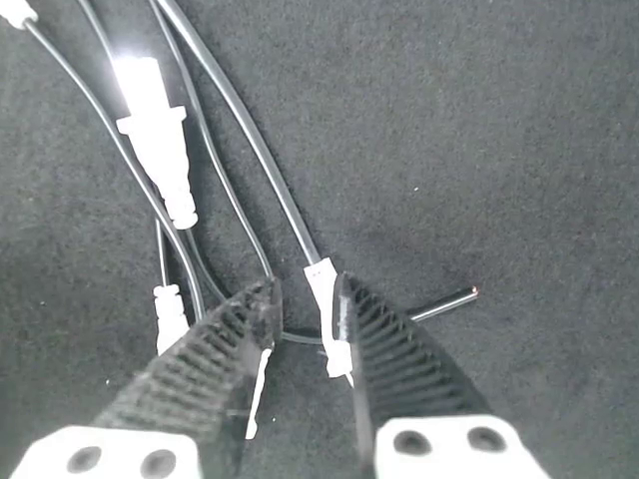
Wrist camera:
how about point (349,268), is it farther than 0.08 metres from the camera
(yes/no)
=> Yes.
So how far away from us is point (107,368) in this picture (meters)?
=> 0.168 metres.
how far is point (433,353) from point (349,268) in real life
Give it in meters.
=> 0.067 metres.
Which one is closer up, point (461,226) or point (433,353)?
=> Point (433,353).
